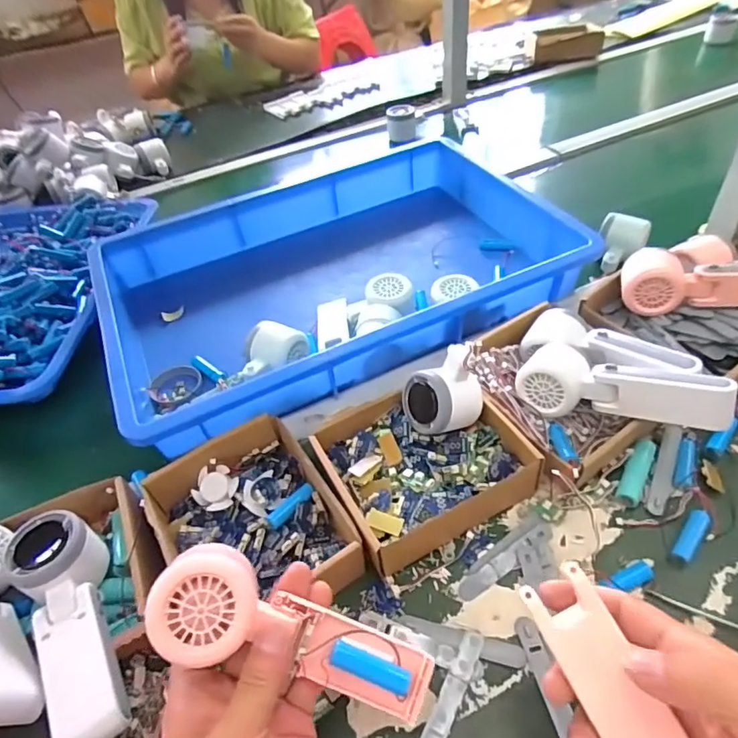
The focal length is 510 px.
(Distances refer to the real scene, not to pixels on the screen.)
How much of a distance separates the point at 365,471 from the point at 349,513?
5.0cm

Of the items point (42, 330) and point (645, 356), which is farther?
point (42, 330)

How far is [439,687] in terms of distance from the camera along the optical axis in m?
0.363

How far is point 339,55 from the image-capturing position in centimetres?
231.0

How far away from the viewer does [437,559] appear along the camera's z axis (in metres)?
0.429

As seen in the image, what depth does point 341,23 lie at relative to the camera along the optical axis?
2202 millimetres

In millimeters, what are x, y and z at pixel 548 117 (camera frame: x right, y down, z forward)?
(467, -653, 1316)

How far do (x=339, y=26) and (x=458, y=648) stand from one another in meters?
2.511

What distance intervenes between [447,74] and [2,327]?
974 millimetres

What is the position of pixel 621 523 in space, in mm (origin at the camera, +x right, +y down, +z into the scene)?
(214, 131, 429)

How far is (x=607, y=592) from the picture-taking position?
0.294 m

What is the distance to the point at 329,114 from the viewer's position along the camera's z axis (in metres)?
1.206

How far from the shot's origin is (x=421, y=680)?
306 mm

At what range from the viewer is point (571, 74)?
1.260 m

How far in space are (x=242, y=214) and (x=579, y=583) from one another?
25.77 inches

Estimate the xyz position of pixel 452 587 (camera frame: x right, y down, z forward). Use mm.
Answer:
(68, 178, 412)

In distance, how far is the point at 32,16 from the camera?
6.377 ft

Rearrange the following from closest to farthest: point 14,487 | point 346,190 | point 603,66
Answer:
1. point 14,487
2. point 346,190
3. point 603,66

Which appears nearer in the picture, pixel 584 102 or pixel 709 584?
pixel 709 584

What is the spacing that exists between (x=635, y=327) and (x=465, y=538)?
30.9cm

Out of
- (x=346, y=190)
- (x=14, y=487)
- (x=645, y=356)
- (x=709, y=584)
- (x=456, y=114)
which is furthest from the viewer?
(x=456, y=114)

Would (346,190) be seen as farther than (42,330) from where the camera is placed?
Yes

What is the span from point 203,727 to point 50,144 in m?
0.995
